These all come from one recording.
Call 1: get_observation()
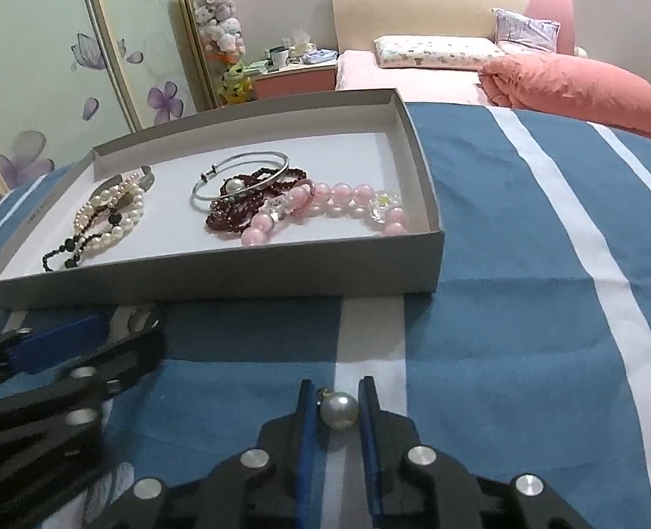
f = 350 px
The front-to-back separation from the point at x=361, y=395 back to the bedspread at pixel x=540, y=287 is 1.5 in.
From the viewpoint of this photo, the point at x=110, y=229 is 9.4 in away.
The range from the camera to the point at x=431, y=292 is 6.0 in.
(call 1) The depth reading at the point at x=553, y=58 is 34.1 in.
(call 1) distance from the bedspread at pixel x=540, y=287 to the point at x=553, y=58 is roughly 48.2 in
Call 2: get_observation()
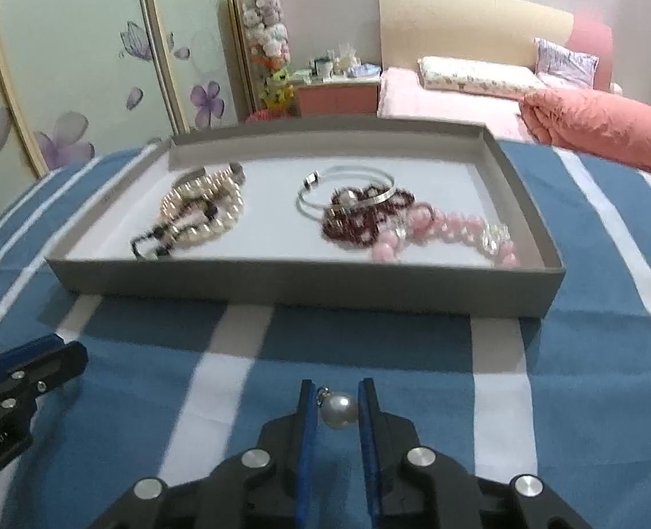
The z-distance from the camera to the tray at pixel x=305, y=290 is 6.7 in.
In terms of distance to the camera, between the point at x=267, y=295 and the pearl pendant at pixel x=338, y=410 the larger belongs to the point at x=267, y=295.
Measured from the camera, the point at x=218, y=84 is 69.5 in away.
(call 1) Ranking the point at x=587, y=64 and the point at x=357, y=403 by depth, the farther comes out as the point at x=587, y=64.
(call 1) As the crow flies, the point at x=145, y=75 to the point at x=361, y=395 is 73.5 in.
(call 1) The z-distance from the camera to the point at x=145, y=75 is 55.2 in.
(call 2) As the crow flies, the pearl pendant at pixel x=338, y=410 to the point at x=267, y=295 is 3.3 in.
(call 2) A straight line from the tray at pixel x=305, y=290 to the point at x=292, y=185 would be 5.4 in long.
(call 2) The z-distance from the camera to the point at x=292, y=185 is 11.1 in.
